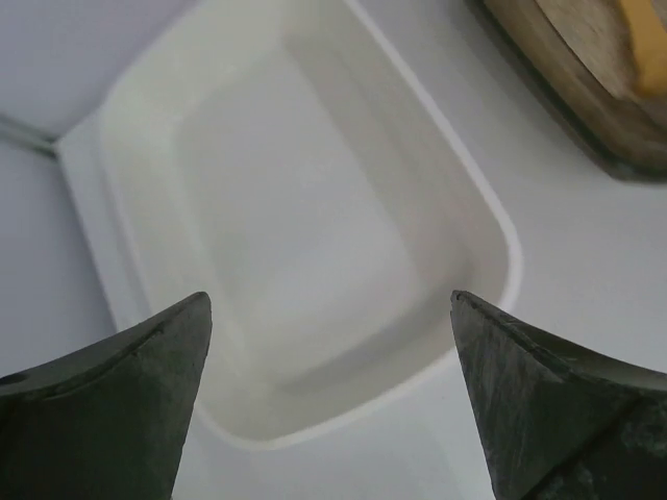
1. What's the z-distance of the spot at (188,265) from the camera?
About 49.3 centimeters.
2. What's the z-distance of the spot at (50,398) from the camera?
About 6.5 centimeters.
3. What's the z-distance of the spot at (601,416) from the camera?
About 6.5 centimeters.
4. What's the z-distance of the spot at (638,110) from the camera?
About 29.2 centimeters.
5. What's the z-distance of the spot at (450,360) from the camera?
About 30.3 centimeters.
